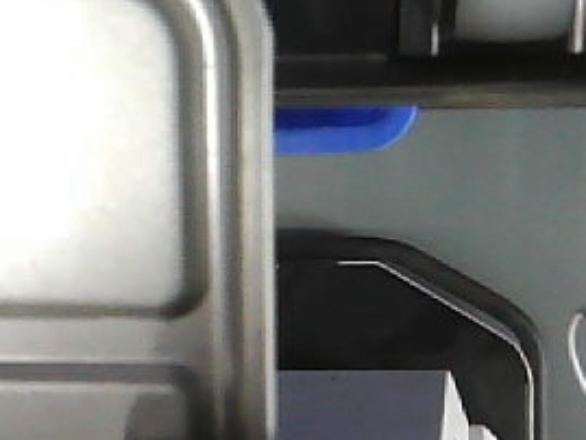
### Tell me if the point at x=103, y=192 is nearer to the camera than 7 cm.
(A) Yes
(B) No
B

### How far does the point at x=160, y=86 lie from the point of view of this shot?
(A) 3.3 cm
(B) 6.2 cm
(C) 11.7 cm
C

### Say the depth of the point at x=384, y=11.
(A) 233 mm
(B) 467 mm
A

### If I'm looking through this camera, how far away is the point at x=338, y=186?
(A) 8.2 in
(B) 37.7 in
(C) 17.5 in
B

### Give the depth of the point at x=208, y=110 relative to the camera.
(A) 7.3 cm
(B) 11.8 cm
B

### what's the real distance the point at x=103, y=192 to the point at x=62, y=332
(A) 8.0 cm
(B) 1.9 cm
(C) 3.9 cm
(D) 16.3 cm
B

